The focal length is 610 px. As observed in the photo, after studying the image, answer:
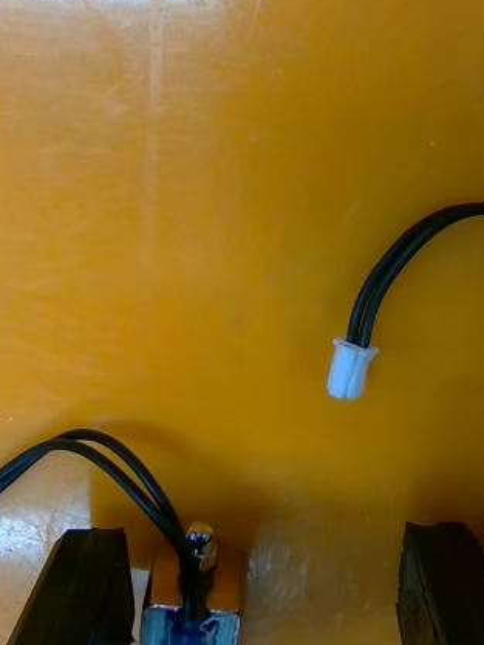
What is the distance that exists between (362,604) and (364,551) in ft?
0.04

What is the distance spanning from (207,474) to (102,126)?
58 millimetres

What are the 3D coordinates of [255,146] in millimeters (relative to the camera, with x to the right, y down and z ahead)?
(2, -25, 85)

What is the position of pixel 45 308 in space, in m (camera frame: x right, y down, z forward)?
(-0.030, -0.002, 0.096)

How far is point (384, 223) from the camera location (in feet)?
0.29

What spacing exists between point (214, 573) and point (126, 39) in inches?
3.28

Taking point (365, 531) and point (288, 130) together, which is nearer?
point (288, 130)

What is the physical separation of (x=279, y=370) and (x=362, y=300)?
1.8 centimetres

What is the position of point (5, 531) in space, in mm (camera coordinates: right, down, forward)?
(-41, 36, 113)

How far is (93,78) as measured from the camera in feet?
0.27

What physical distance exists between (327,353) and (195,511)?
0.04 metres

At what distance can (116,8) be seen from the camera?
79 millimetres

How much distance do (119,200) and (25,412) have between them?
40mm

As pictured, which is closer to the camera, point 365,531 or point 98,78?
point 98,78

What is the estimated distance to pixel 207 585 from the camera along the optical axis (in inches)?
4.01

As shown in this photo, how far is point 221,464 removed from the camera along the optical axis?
4.10 inches

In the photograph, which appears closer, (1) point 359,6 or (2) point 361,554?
(1) point 359,6

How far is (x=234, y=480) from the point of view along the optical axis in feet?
0.34

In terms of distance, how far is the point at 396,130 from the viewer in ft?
0.27

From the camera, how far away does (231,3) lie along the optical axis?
0.255ft

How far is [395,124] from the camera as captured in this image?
0.269 ft
